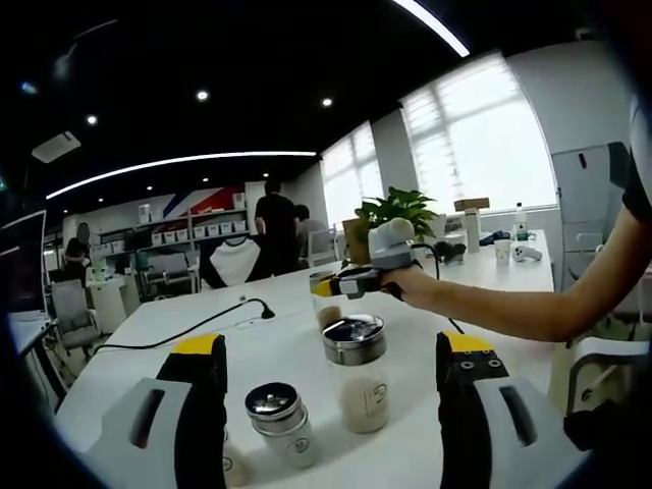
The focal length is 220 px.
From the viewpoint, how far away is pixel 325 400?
21.3 cm

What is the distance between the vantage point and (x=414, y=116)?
2.362m

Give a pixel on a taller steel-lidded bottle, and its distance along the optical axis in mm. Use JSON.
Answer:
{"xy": [357, 379], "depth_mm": 147}

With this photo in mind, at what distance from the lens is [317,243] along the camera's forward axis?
2593mm

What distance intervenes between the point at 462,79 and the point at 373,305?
2.731 m

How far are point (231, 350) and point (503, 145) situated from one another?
258.6 centimetres

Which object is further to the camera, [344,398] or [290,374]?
[290,374]

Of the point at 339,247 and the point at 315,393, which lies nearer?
the point at 315,393

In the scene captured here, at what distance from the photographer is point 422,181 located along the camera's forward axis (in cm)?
250.7

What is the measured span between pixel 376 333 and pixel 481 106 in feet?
8.667

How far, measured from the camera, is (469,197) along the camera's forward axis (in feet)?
6.625

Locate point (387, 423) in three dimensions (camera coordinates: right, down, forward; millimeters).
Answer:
(57, 190, 160)

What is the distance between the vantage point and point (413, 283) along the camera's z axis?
0.293m

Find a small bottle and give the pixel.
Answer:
[280, 426]

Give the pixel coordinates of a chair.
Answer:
[607,347]

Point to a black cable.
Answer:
(192,328)

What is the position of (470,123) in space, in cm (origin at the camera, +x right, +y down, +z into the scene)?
(153.7, -132.8, 176.5)

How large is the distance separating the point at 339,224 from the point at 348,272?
12.364 ft

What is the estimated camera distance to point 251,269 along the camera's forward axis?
1147 mm

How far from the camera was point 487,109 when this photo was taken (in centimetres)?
152.3

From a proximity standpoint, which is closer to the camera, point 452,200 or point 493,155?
point 493,155
